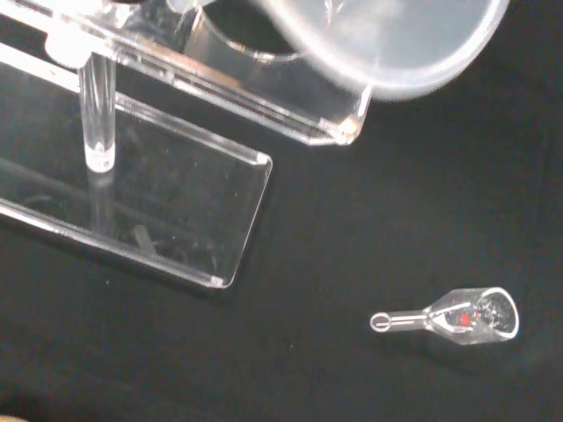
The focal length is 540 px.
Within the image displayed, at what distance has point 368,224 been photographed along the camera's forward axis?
1.193ft

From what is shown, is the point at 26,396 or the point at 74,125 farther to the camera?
the point at 74,125

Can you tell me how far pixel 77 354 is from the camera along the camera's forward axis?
28.6cm

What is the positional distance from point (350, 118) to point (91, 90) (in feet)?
0.435

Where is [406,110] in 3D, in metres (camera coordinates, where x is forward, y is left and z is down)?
(0.405, -0.092, -0.077)

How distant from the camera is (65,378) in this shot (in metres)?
0.281

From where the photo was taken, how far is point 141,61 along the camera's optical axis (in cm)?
15.5

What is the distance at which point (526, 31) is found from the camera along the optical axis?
47.4 centimetres

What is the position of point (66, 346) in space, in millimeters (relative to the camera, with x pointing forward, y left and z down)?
(285, 115, 71)

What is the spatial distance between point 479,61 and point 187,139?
25.6 centimetres

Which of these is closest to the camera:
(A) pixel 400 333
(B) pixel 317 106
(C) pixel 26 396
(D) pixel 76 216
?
(B) pixel 317 106

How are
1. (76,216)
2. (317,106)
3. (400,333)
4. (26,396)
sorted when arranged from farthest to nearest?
(400,333) → (76,216) → (26,396) → (317,106)

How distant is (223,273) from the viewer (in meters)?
0.323

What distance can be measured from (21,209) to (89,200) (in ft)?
0.116

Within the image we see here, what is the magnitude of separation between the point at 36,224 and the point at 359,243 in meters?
0.196

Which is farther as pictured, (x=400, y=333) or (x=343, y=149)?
(x=343, y=149)

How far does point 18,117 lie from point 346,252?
0.214 m

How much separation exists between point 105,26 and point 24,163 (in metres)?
0.186

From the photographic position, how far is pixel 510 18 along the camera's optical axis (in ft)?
1.553

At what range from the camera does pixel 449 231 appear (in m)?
0.382

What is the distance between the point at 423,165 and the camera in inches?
15.50

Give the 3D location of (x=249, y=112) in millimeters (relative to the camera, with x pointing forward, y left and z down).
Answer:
(159, 10, -30)

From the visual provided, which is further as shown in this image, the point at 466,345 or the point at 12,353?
the point at 466,345
